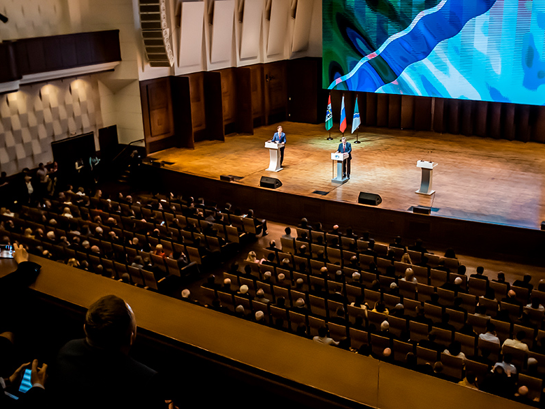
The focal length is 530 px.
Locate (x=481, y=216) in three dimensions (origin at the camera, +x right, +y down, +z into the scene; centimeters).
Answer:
(460, 26, 1156)

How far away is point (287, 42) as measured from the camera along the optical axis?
20.9 metres

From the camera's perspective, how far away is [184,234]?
11.1 meters

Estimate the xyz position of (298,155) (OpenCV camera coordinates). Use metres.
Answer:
(0.85, -1.59, 17.05)

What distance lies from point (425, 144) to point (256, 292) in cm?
1134

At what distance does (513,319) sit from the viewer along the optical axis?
315 inches

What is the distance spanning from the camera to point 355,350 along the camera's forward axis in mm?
7227

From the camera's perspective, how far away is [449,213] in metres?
11.8

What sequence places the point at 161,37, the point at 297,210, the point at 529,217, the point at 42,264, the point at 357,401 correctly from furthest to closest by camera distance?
the point at 161,37 → the point at 297,210 → the point at 529,217 → the point at 42,264 → the point at 357,401

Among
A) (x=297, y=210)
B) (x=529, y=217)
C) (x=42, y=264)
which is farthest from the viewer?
(x=297, y=210)

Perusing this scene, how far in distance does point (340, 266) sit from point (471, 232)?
3.81 metres

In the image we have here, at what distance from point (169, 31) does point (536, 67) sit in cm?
1107

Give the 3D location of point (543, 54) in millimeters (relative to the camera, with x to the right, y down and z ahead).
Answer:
(7831, -4313, 15084)

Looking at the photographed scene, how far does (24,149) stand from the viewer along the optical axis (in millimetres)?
15495

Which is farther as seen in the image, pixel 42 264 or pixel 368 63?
pixel 368 63

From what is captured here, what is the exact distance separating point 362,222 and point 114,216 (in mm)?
5768

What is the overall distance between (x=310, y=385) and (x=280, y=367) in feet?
0.58

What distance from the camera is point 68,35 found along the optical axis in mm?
15123

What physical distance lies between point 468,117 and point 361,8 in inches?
210

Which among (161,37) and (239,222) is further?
(161,37)

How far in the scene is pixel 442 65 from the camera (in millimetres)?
16803

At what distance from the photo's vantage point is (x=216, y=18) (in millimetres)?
17899

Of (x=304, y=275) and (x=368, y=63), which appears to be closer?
(x=304, y=275)
